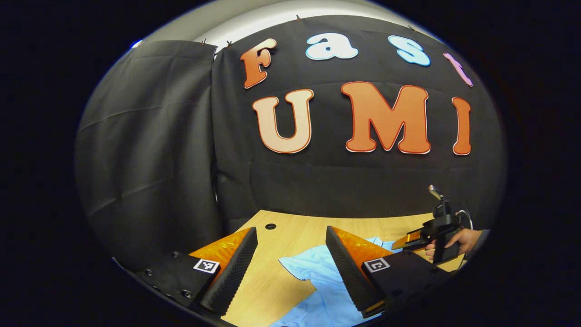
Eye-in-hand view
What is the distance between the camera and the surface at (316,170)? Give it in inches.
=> about 25.6 inches
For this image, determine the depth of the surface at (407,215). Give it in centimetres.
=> about 53.6 centimetres
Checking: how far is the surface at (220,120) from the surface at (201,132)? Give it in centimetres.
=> about 13.3 centimetres
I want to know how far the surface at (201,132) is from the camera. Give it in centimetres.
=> about 66.7 centimetres
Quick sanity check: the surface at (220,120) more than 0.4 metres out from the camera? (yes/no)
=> yes
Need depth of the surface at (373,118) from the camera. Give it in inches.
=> about 18.6 inches
